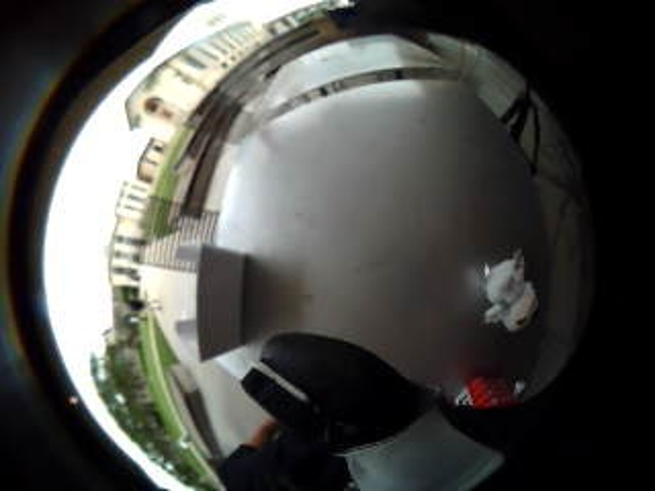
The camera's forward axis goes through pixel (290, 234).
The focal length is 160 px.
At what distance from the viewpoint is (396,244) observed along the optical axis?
0.288m

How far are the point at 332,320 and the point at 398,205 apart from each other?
0.959 feet

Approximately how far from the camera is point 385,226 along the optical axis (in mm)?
306

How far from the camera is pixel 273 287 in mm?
439

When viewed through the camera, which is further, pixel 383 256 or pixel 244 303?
pixel 244 303

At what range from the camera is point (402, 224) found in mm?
286

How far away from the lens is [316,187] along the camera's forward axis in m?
0.427

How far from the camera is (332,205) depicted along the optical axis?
388 mm

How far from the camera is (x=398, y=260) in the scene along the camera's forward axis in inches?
10.99

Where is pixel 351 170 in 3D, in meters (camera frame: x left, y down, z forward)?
(-0.154, -0.165, 0.374)

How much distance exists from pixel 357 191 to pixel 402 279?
0.222 meters

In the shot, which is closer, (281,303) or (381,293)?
(381,293)

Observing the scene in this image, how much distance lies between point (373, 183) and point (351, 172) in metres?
0.066

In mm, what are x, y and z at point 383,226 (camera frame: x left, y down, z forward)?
(-198, -19, 309)

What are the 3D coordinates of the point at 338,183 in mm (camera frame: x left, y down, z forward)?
(-124, -135, 389)

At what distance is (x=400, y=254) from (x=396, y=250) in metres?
0.012

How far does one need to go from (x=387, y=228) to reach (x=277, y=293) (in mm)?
326

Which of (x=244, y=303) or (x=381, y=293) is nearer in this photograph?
(x=381, y=293)

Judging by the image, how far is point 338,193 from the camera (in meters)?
0.384

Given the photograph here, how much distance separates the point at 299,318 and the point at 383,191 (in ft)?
1.202

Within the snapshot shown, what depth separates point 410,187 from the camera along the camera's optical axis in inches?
11.21
